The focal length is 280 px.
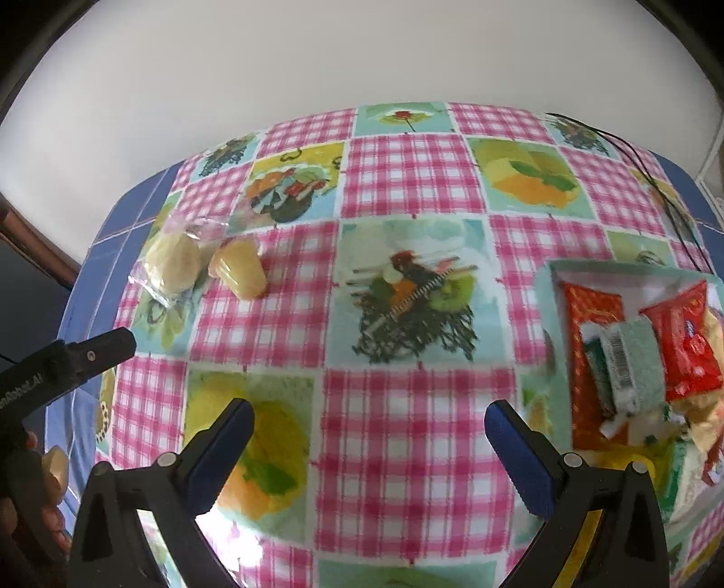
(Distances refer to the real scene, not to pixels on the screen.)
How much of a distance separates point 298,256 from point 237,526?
0.216 meters

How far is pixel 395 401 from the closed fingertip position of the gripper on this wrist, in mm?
42

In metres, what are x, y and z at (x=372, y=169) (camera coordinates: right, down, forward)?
(0.005, -0.143, 0.240)

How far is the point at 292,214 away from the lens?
23.7 cm

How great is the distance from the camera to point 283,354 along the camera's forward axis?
0.189 metres

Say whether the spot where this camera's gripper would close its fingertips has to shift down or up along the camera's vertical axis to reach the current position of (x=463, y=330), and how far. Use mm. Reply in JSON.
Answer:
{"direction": "up", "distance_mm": 29}

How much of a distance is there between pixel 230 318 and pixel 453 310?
6.76 inches

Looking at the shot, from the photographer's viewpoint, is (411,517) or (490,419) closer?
(490,419)

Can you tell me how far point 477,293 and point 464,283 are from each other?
0.012m

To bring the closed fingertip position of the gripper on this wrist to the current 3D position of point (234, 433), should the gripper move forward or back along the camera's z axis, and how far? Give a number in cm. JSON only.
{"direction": "back", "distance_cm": 3.9}

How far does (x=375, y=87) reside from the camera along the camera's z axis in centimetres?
27.4

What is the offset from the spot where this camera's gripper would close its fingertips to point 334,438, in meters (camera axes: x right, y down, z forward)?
(-0.022, 0.038, 0.033)

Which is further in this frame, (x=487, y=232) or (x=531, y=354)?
(x=487, y=232)

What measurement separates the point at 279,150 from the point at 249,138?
0.090 meters

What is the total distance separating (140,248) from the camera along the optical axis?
0.938 feet

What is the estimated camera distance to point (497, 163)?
22.2 centimetres

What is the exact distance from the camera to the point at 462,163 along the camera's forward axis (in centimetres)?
22.7

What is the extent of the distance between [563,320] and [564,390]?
56 mm

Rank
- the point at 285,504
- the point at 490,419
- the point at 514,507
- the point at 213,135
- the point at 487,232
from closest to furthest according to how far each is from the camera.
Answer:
the point at 490,419, the point at 514,507, the point at 285,504, the point at 487,232, the point at 213,135

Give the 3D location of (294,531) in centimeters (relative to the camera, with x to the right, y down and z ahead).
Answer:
(-4.7, 13.9, 13.8)

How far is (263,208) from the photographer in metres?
0.247

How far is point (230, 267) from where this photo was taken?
7.34 inches

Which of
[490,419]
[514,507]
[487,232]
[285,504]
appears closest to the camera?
[490,419]

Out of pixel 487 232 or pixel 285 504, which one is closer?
pixel 285 504

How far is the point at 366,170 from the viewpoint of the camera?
0.792 ft

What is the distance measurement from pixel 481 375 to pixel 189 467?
0.159 m

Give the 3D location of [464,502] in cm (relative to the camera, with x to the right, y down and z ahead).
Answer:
(5.8, 11.0, 13.3)
